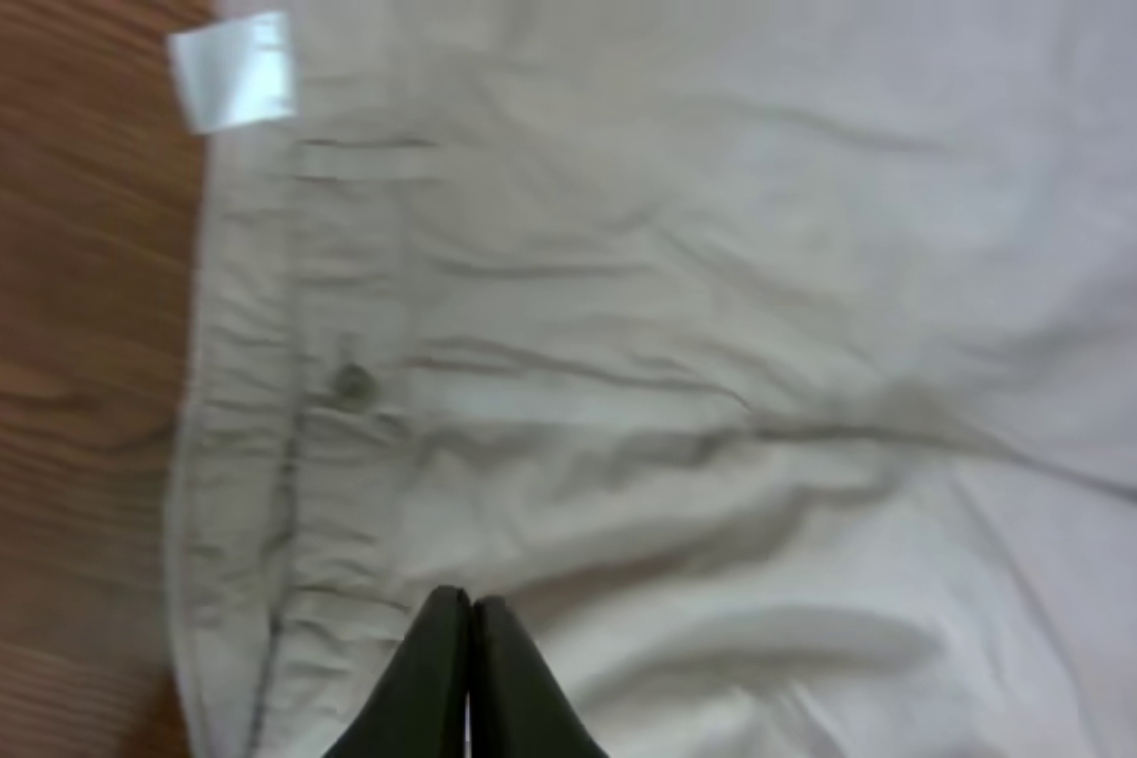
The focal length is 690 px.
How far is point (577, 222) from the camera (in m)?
0.277
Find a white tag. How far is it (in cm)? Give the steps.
Position in the image: (234, 70)
Endpoints: (176, 86), (291, 61)
Apparent size = sqrt((291 - 176)^2 + (86 - 61)^2) = 118 px
Physical size: about 4.4 cm
Depth = focal length * physical size / apparent size = 690 * 4.4 / 118 = 25.7 cm
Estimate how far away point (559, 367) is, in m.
0.289
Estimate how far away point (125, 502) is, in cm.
28.8
